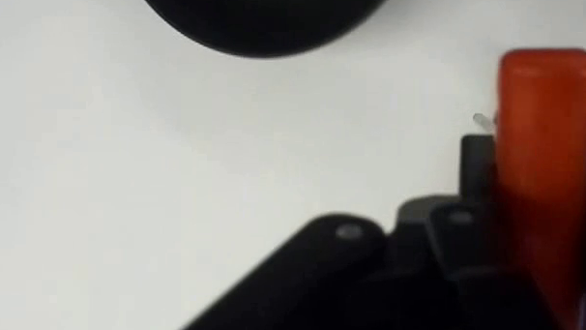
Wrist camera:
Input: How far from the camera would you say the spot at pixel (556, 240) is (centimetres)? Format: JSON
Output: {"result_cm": 13.7}
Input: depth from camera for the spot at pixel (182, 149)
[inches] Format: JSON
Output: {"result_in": 20.1}
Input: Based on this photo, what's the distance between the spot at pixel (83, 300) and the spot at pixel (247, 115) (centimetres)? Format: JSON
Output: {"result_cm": 18.2}
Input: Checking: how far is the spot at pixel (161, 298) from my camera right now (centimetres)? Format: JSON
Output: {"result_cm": 52.0}
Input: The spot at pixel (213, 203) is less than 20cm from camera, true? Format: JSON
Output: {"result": false}
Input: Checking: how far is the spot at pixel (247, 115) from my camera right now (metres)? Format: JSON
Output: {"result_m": 0.494}
